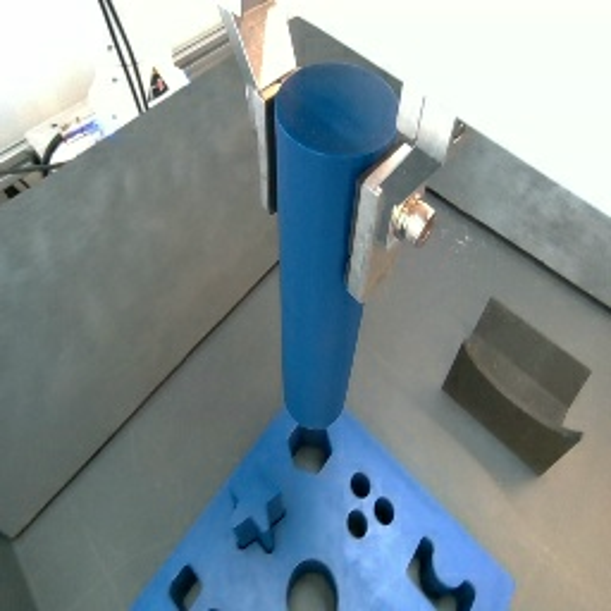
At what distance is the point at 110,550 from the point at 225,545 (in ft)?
0.44

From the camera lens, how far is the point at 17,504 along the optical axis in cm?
36.8

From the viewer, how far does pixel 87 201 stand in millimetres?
402

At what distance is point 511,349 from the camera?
454mm

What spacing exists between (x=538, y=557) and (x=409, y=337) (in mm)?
216

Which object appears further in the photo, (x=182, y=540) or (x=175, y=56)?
(x=175, y=56)

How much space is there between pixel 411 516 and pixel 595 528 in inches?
8.00

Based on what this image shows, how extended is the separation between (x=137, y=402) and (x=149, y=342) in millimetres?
53

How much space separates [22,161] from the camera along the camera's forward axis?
682 mm

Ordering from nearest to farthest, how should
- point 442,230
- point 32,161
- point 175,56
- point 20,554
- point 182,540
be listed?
1. point 182,540
2. point 20,554
3. point 442,230
4. point 32,161
5. point 175,56

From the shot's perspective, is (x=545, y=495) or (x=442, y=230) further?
(x=442, y=230)

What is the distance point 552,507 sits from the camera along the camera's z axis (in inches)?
15.09

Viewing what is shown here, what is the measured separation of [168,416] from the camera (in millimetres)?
434

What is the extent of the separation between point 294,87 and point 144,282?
0.36 meters

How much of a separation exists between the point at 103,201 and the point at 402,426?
1.261ft

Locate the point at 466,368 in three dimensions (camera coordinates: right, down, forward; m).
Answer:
(0.182, 0.049, 0.402)

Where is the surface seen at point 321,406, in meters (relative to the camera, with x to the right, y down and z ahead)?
(0.013, 0.042, 0.213)

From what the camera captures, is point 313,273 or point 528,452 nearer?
point 313,273

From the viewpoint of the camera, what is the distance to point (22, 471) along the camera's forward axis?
37.0 cm

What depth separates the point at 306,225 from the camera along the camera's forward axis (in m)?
0.14

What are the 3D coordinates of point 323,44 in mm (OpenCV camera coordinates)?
(41, -325, 609)

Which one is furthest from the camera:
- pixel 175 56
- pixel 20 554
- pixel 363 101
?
pixel 175 56

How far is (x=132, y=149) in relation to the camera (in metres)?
0.43
